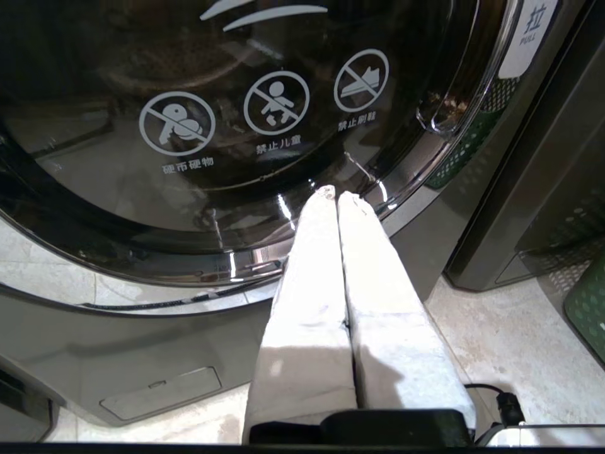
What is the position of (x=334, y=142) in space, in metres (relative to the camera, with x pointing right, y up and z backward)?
(0.028, 0.076, -0.374)

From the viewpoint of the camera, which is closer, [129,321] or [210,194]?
[210,194]

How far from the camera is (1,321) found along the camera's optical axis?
1.213ft

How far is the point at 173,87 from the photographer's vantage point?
0.276 metres

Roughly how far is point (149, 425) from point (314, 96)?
0.624 metres

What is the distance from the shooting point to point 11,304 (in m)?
0.356

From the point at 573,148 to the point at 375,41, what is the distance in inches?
14.77

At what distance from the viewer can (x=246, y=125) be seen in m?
0.319

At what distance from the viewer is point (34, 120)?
0.255 m

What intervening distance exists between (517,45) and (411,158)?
13.6 cm

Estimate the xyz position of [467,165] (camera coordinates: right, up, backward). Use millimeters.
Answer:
(191, 72, -484)

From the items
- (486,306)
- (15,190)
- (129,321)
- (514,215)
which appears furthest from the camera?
(486,306)

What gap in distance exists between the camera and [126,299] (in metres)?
0.390

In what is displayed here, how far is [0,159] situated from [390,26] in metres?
0.286

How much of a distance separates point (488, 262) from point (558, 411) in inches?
10.94

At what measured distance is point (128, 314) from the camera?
0.410 m

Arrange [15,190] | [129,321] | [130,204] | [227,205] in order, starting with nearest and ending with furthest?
[15,190] < [130,204] < [227,205] < [129,321]

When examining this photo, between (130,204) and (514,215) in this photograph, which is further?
(514,215)

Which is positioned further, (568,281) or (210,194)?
(568,281)

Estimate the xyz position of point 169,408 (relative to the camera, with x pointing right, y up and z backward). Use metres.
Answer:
(-0.221, -0.299, -0.673)

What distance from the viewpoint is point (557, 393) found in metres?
0.732

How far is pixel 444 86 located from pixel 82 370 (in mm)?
507

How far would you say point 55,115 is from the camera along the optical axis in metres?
0.259
